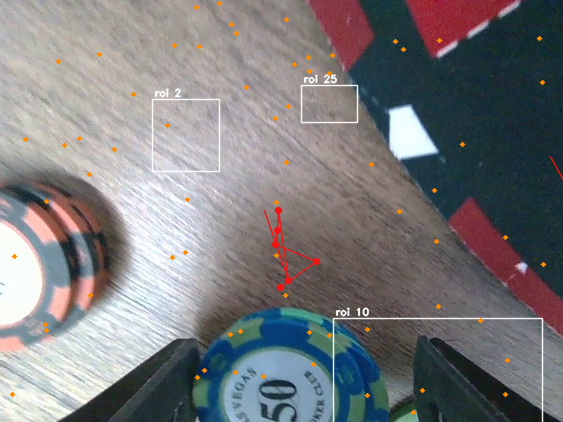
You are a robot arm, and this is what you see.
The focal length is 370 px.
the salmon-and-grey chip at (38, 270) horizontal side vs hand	left
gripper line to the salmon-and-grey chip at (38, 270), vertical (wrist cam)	2.7cm up
